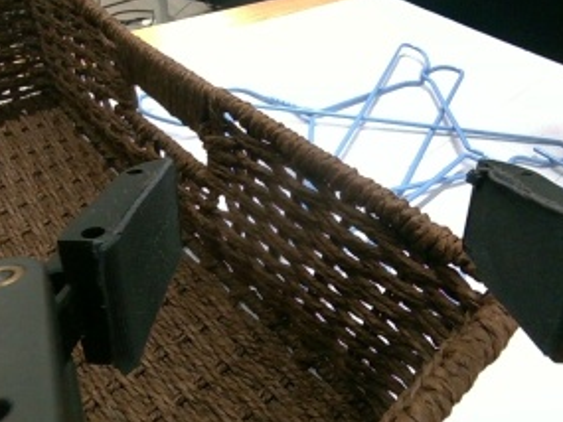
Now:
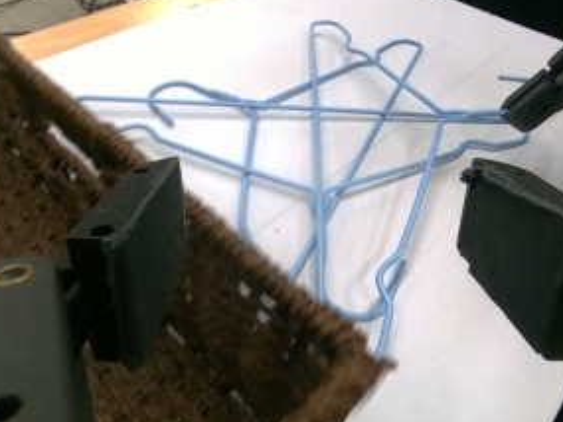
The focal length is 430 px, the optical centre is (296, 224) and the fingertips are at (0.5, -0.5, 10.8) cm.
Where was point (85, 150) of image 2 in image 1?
[191, 120]
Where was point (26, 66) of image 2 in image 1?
[138, 40]
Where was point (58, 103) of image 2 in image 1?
[173, 72]
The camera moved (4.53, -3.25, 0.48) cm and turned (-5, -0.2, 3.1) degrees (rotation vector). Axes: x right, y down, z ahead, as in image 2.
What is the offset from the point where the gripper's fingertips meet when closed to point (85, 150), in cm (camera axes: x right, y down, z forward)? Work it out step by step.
In image 1: (191, 120)
Lens distortion: small
Corrected for the turn = (191, 120) rotated by (5, 0.2, -3.1) degrees = (183, 85)
Disparity in x = 183 - 85 = 98 px
Pixels from centre = 183 - 296 = -113 px
Depth = (focal length · move right - pixels from centre · move ahead) / disparity = (430 · 4.53 - (-113) · 0.48) / 98 = (1947.9 - (-54.24)) / 98 = 2002.14 / 98 = 20.4 cm
Right of the camera = (x - centre x) · depth / focal length = (85 - 296) · 20.4 / 430 = -10.0 cm
Down from the camera = (y - centre y) · depth / focal length = (150 - 224) · 20.4 / 430 = -3.5 cm
From the fingertips = (right, down, depth) - fingertips = (-10.0, -3.5, 20.4) - (0.5, -0.5, 10.8) = (-10.5, -3.0, 9.6) cm
Between the fingers? no
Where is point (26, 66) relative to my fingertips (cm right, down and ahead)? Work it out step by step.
In image 1: (138, 40)
Lens distortion: small
Corrected for the turn = (138, 40) rotated by (5, 0.2, -3.1) degrees = (122, 3)
Disparity in x = 122 - 26 = 96 px
Pixels from centre = 122 - 296 = -174 px
Depth = (focal length · move right - pixels from centre · move ahead) / disparity = (430 · 4.53 - (-174) · 0.48) / 96 = (1947.9 - (-83.52)) / 96 = 2031.42 / 96 = 21.2 cm
Right of the camera ≈ -13.5 cm
Down from the camera ≈ -7.9 cm
From the fingertips = (right, down, depth) - fingertips = (-13.5, -7.9, 21.2) - (0.5, -0.5, 10.8) = (-14.0, -7.4, 10.4) cm
Between the fingers? no
